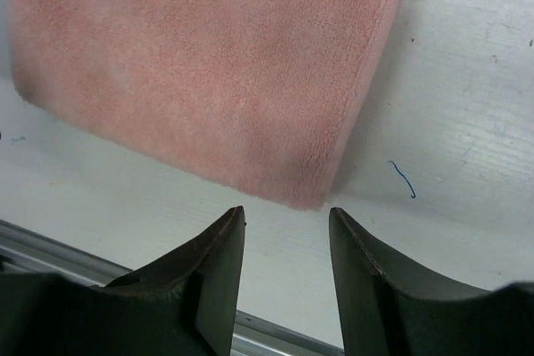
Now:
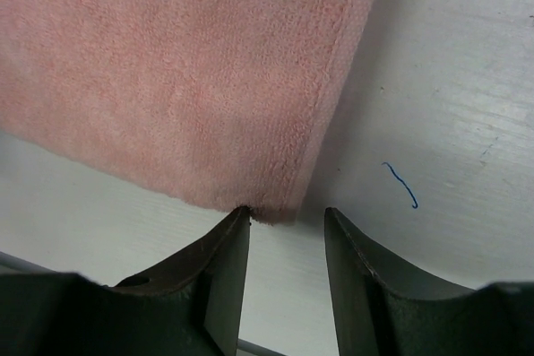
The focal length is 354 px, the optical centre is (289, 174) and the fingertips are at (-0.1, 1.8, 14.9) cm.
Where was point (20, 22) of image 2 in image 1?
[128, 50]
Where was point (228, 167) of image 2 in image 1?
[276, 159]
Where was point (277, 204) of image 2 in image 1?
[310, 191]
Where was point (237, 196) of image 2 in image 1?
[279, 184]
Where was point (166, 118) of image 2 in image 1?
[230, 122]
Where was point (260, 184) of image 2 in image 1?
[298, 173]
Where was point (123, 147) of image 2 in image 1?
[193, 144]
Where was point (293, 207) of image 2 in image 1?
[322, 194]
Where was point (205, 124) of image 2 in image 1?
[260, 126]
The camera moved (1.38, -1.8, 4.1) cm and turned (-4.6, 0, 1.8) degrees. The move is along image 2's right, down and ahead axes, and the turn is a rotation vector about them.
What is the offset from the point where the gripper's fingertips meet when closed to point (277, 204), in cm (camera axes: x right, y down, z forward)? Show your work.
In image 1: (310, 191)
Lens distortion: small
Corrected for the turn = (310, 191) rotated by (4.6, 0, -1.8) degrees = (310, 162)
Disparity in y = 162 - 204 = -42 px
Pixels from centre = 162 - 174 = -12 px
Depth = (focal length * move down - pixels from centre * move ahead) / disparity = (354 * (-1.8) - (-12) * 4.1) / (-42) = (-637.2 - (-49.2)) / (-42) = -588 / (-42) = 14.0 cm
Right of the camera = (x - centre x) * depth / focal length = (277 - 289) * 14.0 / 354 = -0.5 cm
Down from the camera = (y - centre y) * depth / focal length = (204 - 174) * 14.0 / 354 = 1.2 cm
From the fingertips = (right, down, depth) - fingertips = (-0.5, 1.2, 14.0) - (-0.1, 1.8, 14.9) = (-0.4, -0.6, -0.9) cm
Would the fingertips close on that exact spot? maybe
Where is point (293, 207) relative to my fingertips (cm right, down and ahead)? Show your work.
In image 1: (322, 194)
Lens distortion: small
Corrected for the turn = (322, 194) rotated by (4.6, 0, -1.8) degrees = (322, 165)
Disparity in y = 165 - 207 = -42 px
Pixels from centre = 165 - 174 = -9 px
Depth = (focal length * move down - pixels from centre * move ahead) / disparity = (354 * (-1.8) - (-9) * 4.1) / (-42) = (-637.2 - (-36.9)) / (-42) = -600.3 / (-42) = 14.3 cm
Right of the camera = (x - centre x) * depth / focal length = (293 - 289) * 14.3 / 354 = 0.2 cm
Down from the camera = (y - centre y) * depth / focal length = (207 - 174) * 14.3 / 354 = 1.3 cm
From the fingertips = (right, down, depth) - fingertips = (0.2, 1.3, 14.3) - (-0.1, 1.8, 14.9) = (0.3, -0.5, -0.6) cm
Would the fingertips close on that exact spot? yes
